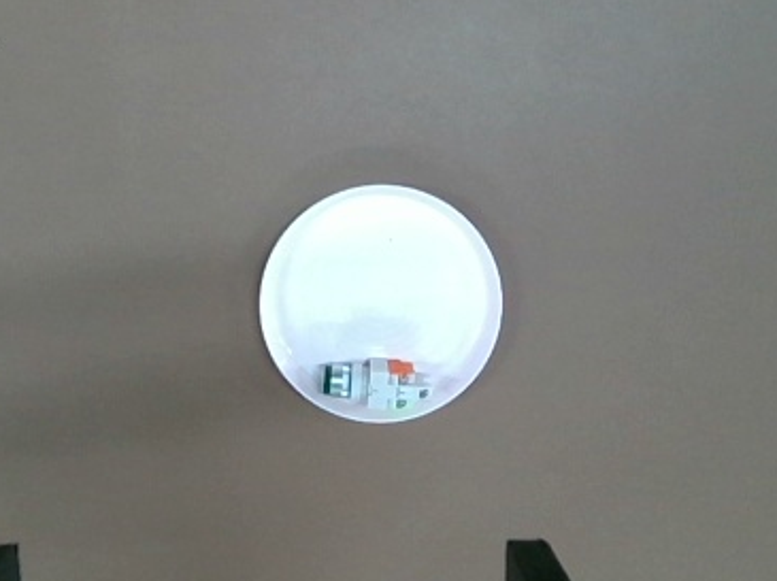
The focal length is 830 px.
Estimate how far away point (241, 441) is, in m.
0.665
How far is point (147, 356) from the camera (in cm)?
65.7
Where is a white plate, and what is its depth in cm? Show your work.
Location: (382, 275)
Endpoints: (260, 304), (501, 304)
Apparent span = 501 - 260 = 241 px
Actual span ~ 18.5 cm
Distance = focal length * actual span / apparent span = 830 * 18.5 / 241 = 63.7 cm
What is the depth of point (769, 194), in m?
0.625
